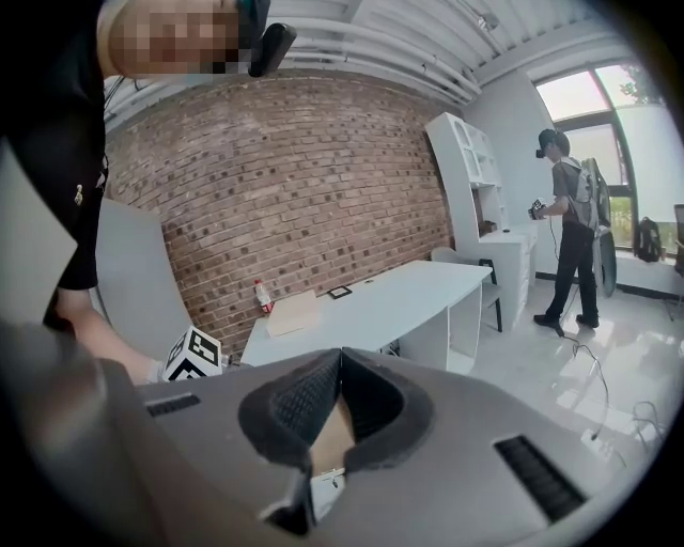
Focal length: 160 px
pixel of the brick wall: (279, 182)
measured depth of the spot at pixel (330, 204): 98.0 centimeters.
camera-to-spot at pixel (470, 355) distance: 86.1 centimeters.
